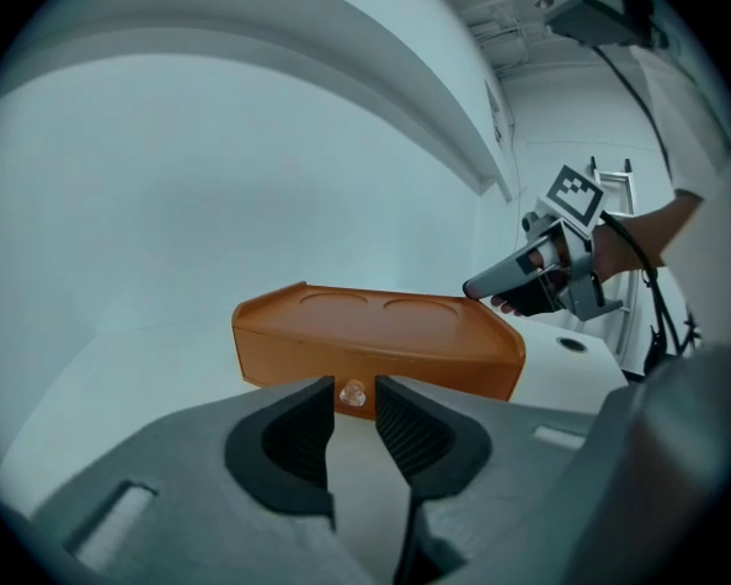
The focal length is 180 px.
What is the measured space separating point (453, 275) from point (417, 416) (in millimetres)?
1084

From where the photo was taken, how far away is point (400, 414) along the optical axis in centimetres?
8.0

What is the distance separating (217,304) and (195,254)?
10.6 centimetres

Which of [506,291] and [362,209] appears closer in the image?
[506,291]

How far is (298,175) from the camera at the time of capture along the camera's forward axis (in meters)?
0.35

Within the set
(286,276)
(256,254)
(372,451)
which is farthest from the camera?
(286,276)

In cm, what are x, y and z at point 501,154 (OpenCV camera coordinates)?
(94.6, -94.7, 94.0)

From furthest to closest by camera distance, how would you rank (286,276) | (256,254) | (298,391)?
(286,276)
(256,254)
(298,391)

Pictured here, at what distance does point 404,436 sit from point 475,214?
139.7 cm

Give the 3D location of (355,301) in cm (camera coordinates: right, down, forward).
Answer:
(-1.1, 0.9, 19.0)

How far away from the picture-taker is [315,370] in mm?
134

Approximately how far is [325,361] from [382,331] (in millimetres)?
47

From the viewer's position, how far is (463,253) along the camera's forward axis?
41.80 inches

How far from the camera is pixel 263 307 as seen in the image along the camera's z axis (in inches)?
7.05

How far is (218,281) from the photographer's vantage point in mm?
301

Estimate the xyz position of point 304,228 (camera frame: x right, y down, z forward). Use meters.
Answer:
(-0.138, -0.146, 0.396)

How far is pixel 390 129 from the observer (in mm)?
481

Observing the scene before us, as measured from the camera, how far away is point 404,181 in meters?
0.57

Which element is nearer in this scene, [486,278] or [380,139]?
[486,278]

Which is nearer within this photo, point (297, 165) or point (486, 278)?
point (486, 278)

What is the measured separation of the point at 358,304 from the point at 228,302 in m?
0.30

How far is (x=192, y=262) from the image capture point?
0.859 feet

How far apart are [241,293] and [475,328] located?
398 mm
